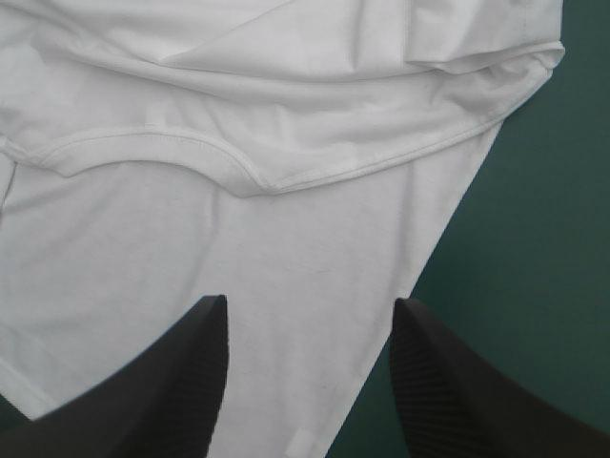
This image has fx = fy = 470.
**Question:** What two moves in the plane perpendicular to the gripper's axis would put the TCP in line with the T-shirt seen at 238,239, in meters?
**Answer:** 0.045 left / 0.058 down

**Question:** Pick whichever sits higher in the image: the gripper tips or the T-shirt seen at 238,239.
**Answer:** the T-shirt seen at 238,239

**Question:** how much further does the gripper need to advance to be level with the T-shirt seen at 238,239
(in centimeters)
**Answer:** 18.3

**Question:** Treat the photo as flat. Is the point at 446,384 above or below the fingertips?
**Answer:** below

